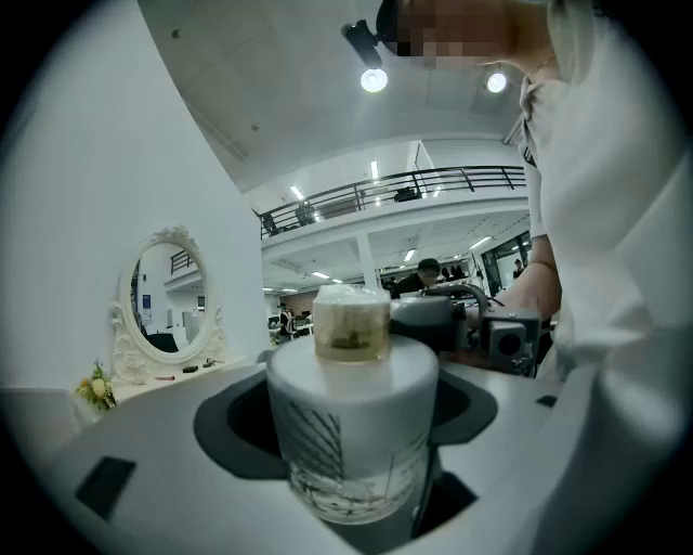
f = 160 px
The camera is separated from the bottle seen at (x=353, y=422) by 5.2 cm.
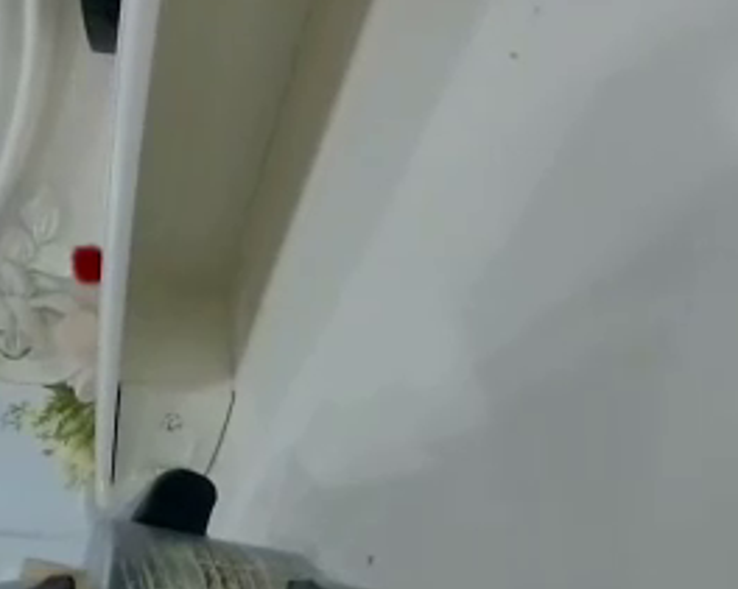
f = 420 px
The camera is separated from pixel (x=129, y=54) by 11.8 cm.
